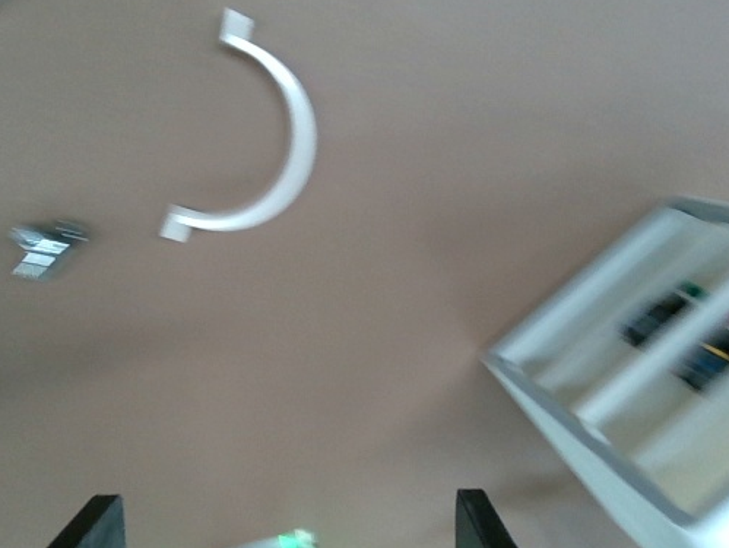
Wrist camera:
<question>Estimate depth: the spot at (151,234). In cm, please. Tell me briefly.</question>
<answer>About 49.9 cm from the camera.</answer>
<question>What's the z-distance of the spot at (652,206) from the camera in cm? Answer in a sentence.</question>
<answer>The spot at (652,206) sits about 65.0 cm away.</answer>
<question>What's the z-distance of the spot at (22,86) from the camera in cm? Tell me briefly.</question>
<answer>43.5 cm from the camera.</answer>
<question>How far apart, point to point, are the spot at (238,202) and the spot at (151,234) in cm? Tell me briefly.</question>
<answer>About 8.4 cm.</answer>
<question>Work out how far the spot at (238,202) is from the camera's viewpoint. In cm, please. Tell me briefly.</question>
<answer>51.3 cm or so.</answer>
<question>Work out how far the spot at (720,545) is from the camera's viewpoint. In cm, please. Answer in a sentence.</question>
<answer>The camera is 38.3 cm from the spot at (720,545).</answer>
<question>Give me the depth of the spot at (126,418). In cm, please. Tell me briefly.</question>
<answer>Depth: 54.8 cm.</answer>
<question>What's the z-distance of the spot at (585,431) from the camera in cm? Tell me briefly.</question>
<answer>Close to 49.4 cm.</answer>
